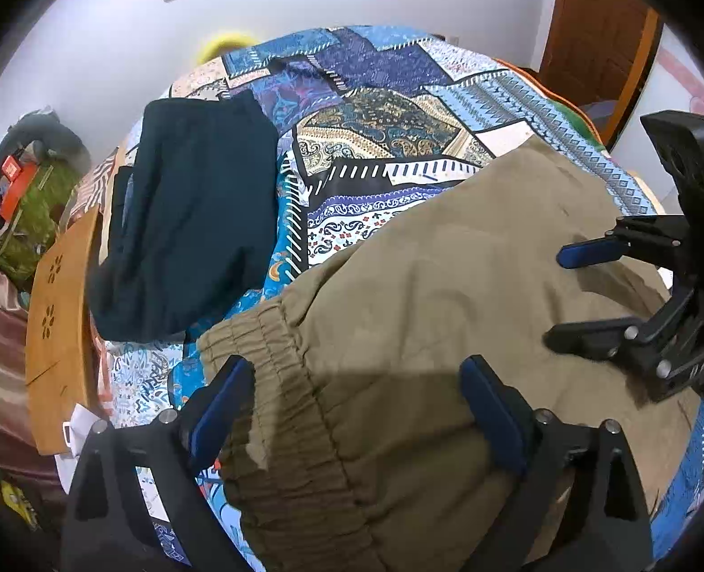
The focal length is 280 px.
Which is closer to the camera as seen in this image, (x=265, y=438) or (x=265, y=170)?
(x=265, y=438)

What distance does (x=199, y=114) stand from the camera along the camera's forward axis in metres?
0.282

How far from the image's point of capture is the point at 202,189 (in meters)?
0.266

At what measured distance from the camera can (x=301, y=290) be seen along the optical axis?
13.3cm

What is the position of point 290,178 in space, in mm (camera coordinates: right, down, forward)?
(-58, -100, 240)

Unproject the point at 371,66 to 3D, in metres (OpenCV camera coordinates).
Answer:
(0.035, -0.404, 0.390)

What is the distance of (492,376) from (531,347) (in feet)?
0.172

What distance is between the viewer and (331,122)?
25.4 cm

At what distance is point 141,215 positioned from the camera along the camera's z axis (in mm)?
232

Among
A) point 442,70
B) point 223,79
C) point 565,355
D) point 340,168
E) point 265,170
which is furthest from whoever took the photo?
point 223,79

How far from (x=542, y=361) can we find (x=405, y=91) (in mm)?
430

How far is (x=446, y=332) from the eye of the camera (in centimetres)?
11.3

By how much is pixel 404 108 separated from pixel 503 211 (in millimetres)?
185

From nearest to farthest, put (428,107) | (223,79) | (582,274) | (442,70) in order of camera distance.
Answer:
(582,274) < (428,107) < (442,70) < (223,79)

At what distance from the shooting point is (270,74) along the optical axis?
0.405m

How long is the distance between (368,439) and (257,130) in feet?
1.133

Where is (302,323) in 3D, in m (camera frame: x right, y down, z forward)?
(-0.022, 0.017, 0.122)

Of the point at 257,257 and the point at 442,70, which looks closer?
the point at 257,257

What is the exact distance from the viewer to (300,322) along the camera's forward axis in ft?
0.403

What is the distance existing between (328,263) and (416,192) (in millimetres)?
125

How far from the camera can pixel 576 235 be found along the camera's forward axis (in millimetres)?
179

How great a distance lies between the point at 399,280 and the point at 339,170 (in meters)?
0.147

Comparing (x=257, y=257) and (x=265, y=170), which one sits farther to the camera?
(x=265, y=170)
